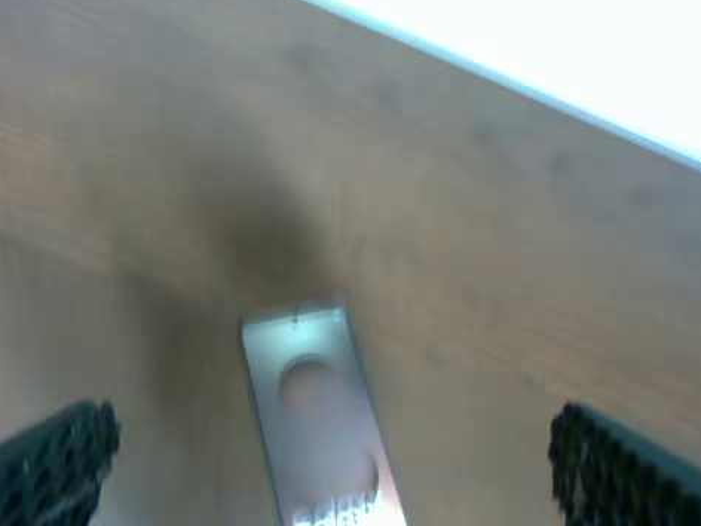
**Question:** My fingers vs the phone near 325,456: how far apart, left to right? (in m)
**Answer:** Left 0.005 m

**Question:** you need to point at the phone near 325,456 - up or down in your camera picture?
A: up B: down
**Answer:** B

**Question:** Report the depth value at the phone near 325,456.
A: 1.124 m B: 0.295 m C: 0.461 m D: 0.720 m
**Answer:** B

